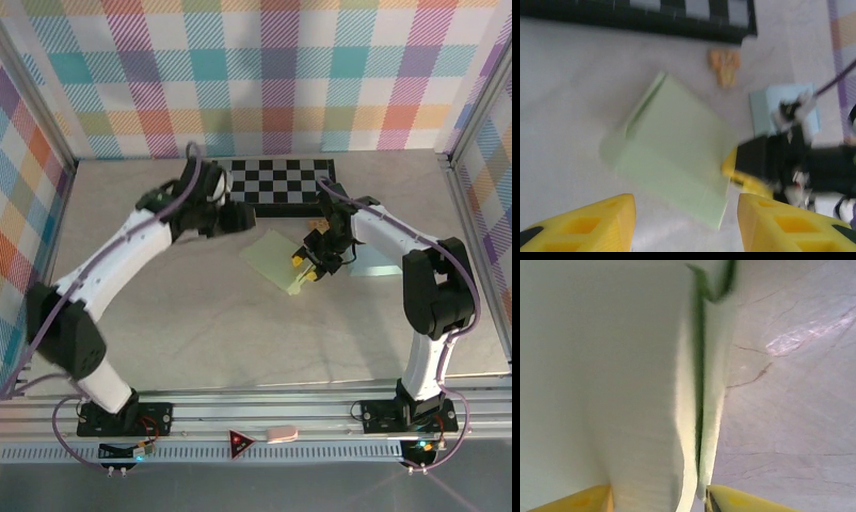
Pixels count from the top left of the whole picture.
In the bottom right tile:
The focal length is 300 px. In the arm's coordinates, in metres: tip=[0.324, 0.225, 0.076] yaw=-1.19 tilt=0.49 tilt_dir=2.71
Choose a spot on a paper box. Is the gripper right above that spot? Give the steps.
Paper box: at (550, 355)
Spot straight below the gripper: (659, 497)
Offset right in the picture ~ -0.038 m
Offset up in the picture ~ 0.038 m
Picture right, in the arm's axes = (cos(yaw), sin(yaw)) = (cos(-1.19), sin(-1.19)) = (0.372, -0.928)
Picture up, in the arm's axes = (-sin(yaw), cos(yaw)) = (0.928, 0.372)
Move = offset right * picture right + offset up * picture up = -0.038 * (0.372, -0.928) + 0.038 * (0.928, 0.372) = (0.021, 0.049) m
Target = tip + move = (0.324, 0.225) + (0.021, 0.049) = (0.345, 0.274) m
Distance to move = sqrt(0.021**2 + 0.049**2) = 0.053 m
Lined up (within 0.02 m)? 0.053 >= 0.02, so no
